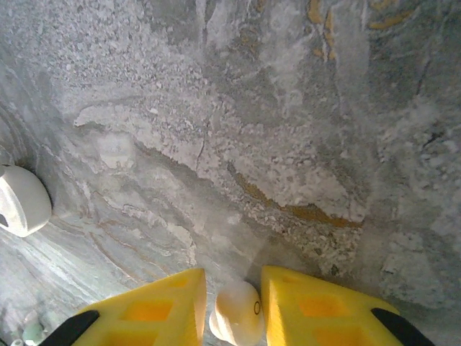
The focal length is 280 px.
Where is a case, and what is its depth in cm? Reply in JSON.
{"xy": [21, 200], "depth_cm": 14.7}
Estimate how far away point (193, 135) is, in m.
0.09
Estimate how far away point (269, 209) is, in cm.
8.3
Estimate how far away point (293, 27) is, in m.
0.06
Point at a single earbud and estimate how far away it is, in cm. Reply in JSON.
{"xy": [236, 321], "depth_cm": 8.7}
